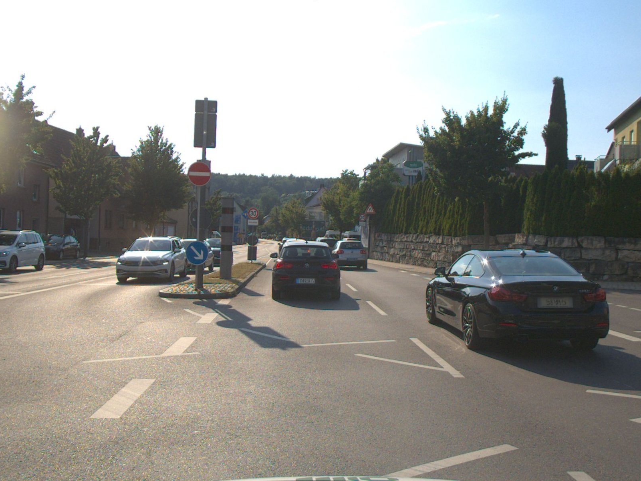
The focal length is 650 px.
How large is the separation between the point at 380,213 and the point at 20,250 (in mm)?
31398

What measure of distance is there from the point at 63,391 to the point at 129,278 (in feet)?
55.5

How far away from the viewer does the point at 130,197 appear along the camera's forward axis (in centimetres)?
5765

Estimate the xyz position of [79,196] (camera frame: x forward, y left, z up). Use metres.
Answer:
(43.20, 16.14, 2.83)

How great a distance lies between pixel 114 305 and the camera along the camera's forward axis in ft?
46.5

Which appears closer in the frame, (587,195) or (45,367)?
(45,367)

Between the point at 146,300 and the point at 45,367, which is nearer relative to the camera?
the point at 45,367

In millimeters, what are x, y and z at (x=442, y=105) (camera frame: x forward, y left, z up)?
(30479, -5729, 6040)

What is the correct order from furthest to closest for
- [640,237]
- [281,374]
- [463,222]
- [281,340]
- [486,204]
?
[463,222], [486,204], [640,237], [281,340], [281,374]

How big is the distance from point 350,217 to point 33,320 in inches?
1846

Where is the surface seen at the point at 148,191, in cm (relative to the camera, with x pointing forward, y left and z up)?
(5793, 1551, 422)

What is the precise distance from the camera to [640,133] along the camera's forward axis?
44331 millimetres

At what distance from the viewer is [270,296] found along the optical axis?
17.1 m

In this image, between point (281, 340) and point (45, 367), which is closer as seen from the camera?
point (45, 367)

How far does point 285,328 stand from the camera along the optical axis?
1095cm

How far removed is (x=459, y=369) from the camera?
7.73m

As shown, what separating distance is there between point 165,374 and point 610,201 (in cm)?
2221

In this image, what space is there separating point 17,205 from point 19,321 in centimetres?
3364

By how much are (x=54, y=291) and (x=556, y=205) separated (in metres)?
19.3

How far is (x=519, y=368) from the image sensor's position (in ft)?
25.8

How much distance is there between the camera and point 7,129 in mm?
28825

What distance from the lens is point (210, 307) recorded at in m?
14.2

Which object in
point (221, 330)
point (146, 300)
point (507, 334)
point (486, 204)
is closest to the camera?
point (507, 334)
